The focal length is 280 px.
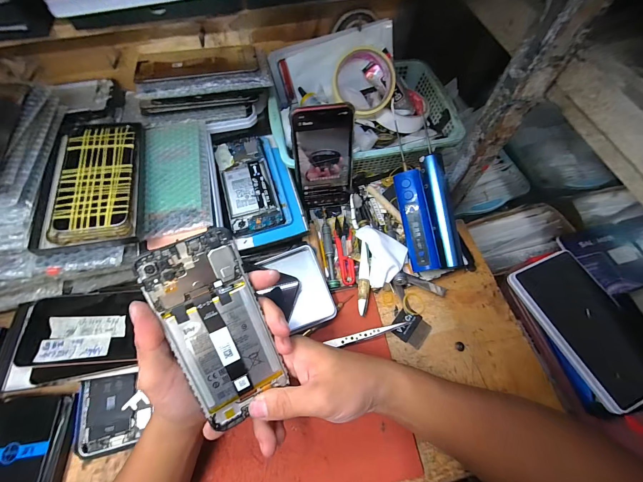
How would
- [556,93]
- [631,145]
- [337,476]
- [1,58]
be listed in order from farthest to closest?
[1,58] > [337,476] > [556,93] > [631,145]

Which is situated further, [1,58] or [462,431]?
[1,58]

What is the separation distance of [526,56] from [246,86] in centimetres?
30.7

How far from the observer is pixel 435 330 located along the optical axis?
0.35 metres

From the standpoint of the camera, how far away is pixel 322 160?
371mm

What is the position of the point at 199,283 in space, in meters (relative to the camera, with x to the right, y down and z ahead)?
(-0.096, 0.034, 0.222)

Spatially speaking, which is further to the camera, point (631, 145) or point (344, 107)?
point (344, 107)

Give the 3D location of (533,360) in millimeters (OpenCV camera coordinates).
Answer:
(252, 142, 337)

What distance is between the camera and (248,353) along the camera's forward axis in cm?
24.0

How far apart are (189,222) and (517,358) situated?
0.42 m

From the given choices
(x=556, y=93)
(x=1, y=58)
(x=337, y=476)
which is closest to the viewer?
(x=556, y=93)

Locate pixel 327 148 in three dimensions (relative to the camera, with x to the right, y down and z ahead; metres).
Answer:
(0.007, -0.117, 0.359)

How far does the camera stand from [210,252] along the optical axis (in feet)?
0.73

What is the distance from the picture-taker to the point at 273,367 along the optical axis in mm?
250

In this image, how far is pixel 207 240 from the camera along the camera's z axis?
22.1 cm

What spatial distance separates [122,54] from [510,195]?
683mm

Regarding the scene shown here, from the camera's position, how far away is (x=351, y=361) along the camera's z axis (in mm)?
257

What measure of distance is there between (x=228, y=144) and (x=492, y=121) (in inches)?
13.33

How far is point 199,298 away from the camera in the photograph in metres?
0.22

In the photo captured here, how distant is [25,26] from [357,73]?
384 millimetres

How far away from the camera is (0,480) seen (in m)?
0.29

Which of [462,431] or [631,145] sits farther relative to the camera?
[462,431]

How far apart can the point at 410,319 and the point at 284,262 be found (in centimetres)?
18.0
